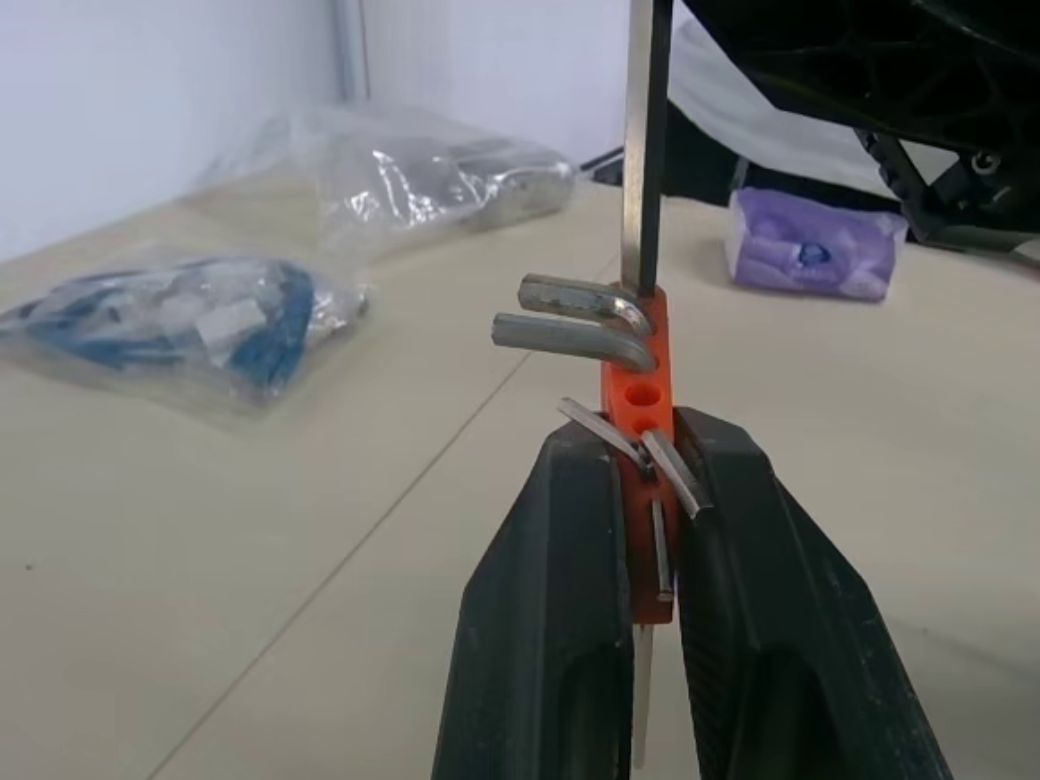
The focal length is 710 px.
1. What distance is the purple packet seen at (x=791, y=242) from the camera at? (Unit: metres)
0.558
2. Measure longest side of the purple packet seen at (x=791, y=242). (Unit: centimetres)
12.9
